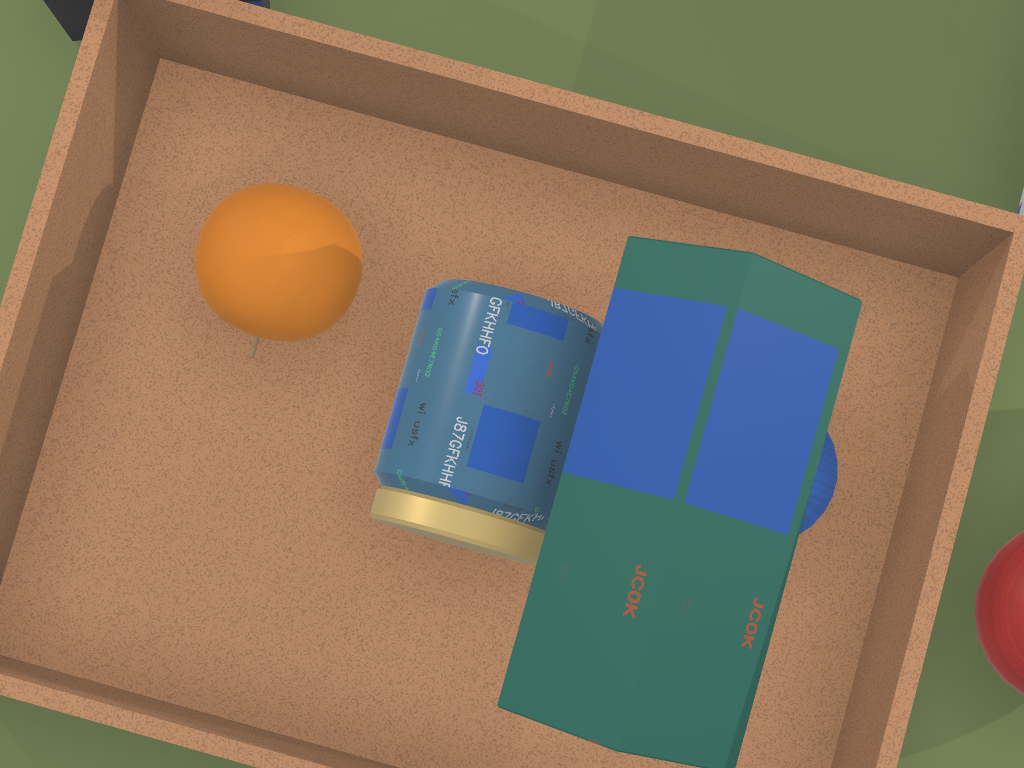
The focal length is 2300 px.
**Question:** how far away is the spot at 287,722 from the camera in this shot
**Answer:** Approximately 1039 millimetres.

**Question:** Give me the range from the camera to the jar near 484,418.
**Answer:** About 969 millimetres.

**Question:** what is distance of the box near 680,502 to the camera
**Answer:** That's 905 millimetres.

**Question:** Checking: how far is the spot at 501,280 from my camera right now?
**Answer:** 1062 millimetres from the camera.

**Question:** Measure the straight-line distance from the spot at 72,105 to the box near 680,502.
**Answer:** The distance is about 299 millimetres.

**Question:** What's the camera's distance to the spot at 119,681?
**Answer:** Around 1041 millimetres.

